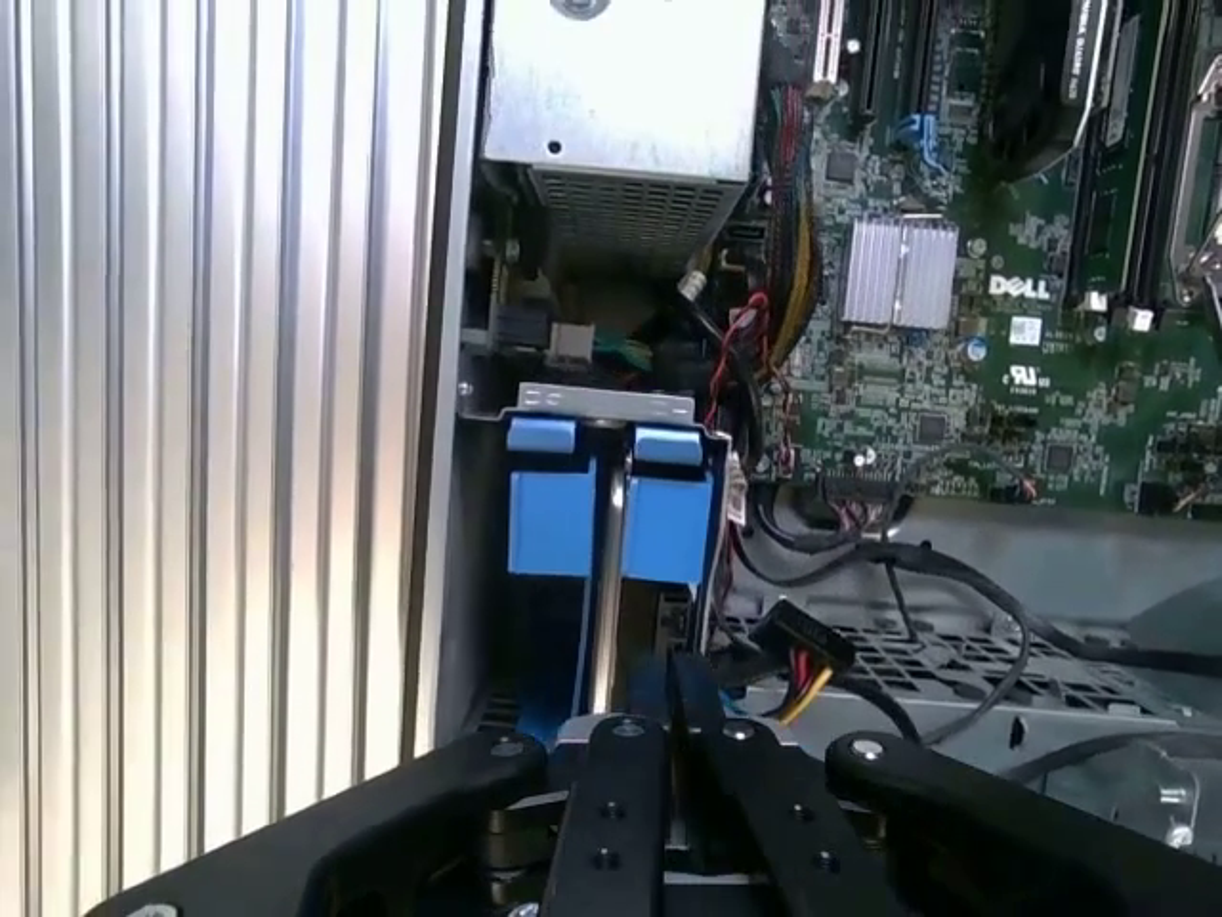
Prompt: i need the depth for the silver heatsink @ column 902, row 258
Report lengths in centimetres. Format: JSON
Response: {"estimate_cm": 31.5}

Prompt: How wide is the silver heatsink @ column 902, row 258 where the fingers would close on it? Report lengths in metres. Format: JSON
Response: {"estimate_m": 0.044}

